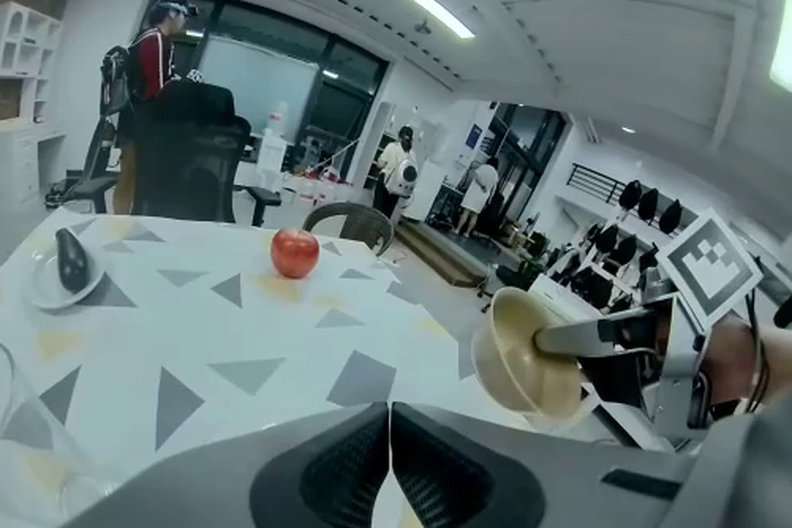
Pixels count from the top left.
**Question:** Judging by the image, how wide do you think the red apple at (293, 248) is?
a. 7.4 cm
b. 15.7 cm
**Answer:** a.

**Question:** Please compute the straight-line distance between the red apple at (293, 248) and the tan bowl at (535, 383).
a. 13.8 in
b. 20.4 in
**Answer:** a.

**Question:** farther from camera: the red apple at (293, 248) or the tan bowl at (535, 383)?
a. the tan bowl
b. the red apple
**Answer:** b.

